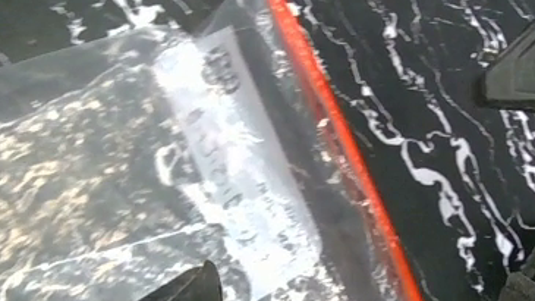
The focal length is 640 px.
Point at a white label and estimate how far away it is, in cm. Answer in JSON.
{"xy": [252, 203], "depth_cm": 34.2}
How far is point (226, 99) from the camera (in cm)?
34.4
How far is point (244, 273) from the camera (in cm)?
32.9
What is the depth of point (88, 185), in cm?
28.8
